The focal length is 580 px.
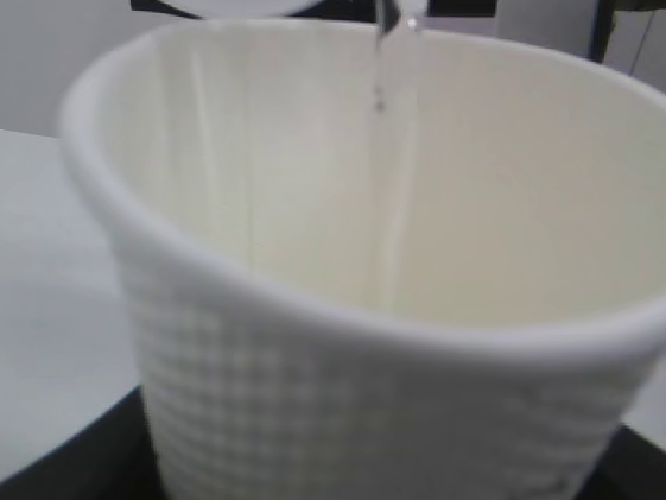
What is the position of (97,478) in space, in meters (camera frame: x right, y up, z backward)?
(-0.026, -0.025, -0.065)

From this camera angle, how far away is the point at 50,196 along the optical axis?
1.360 feet

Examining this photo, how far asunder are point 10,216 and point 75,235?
49 millimetres

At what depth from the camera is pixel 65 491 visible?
6.3cm

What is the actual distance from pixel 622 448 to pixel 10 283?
332mm

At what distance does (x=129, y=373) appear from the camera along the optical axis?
0.277m

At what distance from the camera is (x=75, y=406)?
10.09 inches

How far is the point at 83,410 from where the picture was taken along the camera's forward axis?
255 millimetres

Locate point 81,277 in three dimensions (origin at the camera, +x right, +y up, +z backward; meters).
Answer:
(-0.143, -0.015, -0.338)

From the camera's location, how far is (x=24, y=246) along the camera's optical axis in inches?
14.08

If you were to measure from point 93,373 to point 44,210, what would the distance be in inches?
6.72

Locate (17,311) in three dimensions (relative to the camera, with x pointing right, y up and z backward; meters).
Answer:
(-0.162, -0.032, -0.305)

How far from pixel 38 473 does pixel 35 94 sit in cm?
62.3

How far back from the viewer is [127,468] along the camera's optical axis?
0.069 meters

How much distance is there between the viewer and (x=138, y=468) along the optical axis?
72 mm

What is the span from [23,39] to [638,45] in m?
0.823

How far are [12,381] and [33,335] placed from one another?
0.105ft

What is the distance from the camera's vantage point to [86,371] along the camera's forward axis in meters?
0.275
